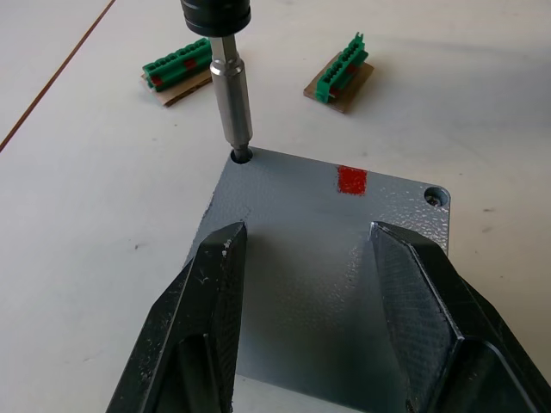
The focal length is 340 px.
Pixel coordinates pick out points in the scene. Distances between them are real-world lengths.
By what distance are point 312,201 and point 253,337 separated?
41 millimetres

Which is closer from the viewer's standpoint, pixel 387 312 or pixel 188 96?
pixel 387 312

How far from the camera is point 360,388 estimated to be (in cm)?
8.0

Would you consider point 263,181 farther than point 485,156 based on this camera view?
No

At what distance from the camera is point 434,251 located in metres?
0.07

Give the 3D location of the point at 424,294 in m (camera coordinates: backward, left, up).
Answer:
(-0.064, -0.028, -0.017)

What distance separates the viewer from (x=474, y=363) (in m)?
0.06

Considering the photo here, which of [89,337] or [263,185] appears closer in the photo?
[263,185]

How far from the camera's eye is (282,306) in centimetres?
8.8

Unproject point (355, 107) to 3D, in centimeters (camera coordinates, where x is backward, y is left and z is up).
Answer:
(-20.0, -4.7, 5.8)

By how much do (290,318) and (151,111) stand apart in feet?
0.54

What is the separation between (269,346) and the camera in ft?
0.28

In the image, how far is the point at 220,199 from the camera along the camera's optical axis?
0.10 metres

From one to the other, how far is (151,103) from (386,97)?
0.14 metres

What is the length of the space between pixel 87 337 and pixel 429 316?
13.7 cm

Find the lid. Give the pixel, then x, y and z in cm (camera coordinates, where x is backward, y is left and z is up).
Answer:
(327,274), at (-9.2, -1.4, -1.9)

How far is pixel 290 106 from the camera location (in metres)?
0.20

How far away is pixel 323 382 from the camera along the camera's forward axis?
0.08 m
